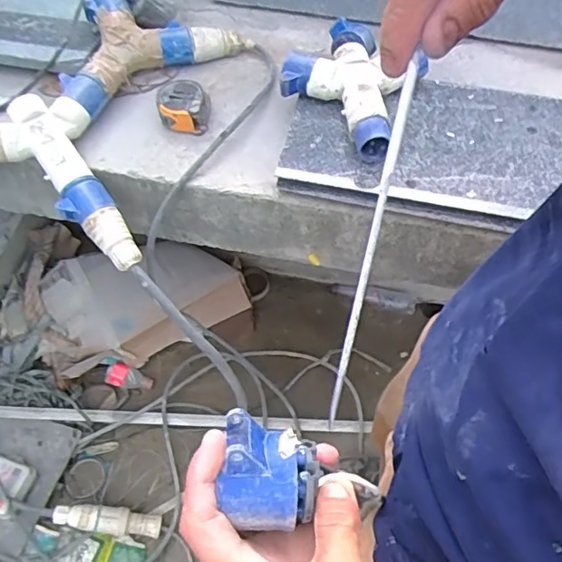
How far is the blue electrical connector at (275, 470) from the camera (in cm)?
27.6
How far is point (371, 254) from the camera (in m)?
0.239
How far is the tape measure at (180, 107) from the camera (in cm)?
77.1
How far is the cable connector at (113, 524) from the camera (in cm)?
115.1
